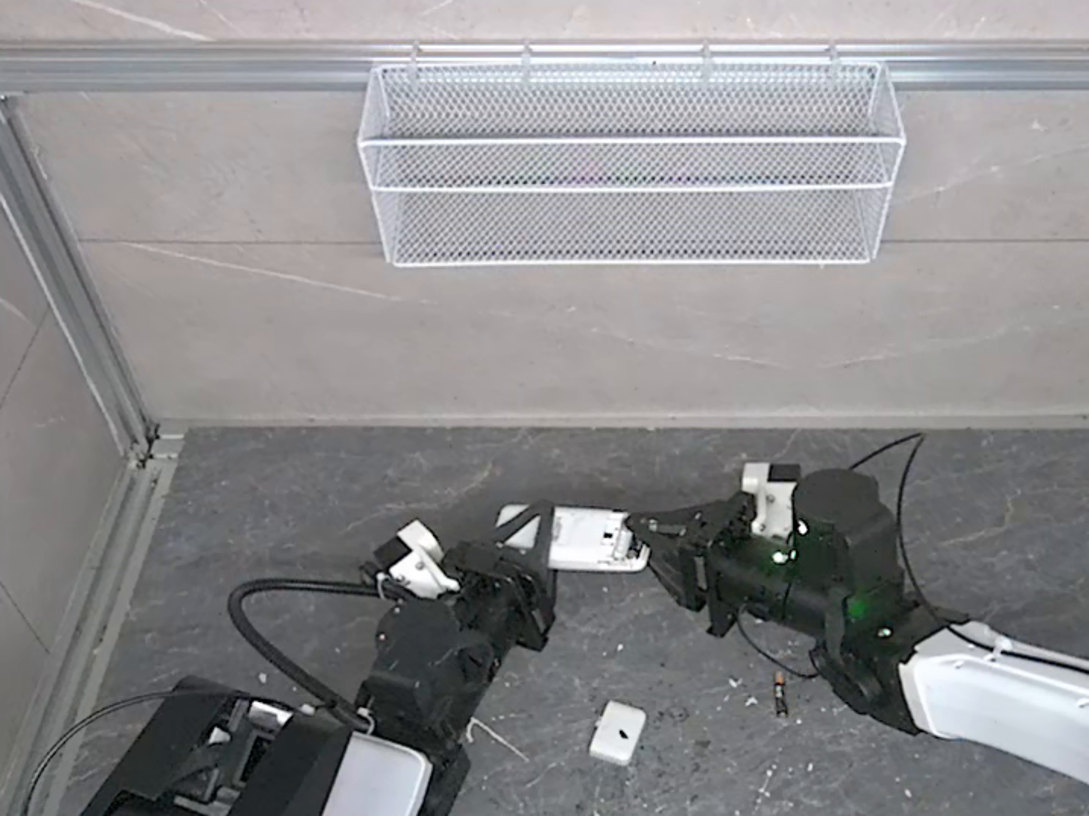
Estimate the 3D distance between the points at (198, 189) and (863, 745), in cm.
79.7
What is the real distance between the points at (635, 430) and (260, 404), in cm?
42.4
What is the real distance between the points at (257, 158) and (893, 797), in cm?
81.1
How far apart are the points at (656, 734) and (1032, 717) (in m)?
0.440
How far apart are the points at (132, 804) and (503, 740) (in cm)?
47.8
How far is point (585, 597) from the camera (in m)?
1.085
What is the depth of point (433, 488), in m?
1.181
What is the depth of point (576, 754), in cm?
97.7
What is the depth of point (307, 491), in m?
1.174
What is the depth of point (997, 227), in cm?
107.6
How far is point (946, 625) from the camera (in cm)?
70.5
